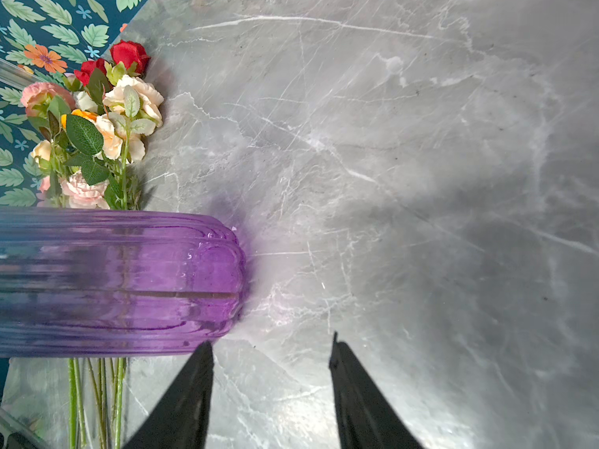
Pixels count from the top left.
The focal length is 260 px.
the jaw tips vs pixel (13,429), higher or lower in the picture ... higher
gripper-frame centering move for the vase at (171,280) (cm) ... left: 6.6 and down: 4.0
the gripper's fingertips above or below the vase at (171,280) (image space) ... below
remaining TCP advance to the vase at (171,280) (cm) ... 8.3
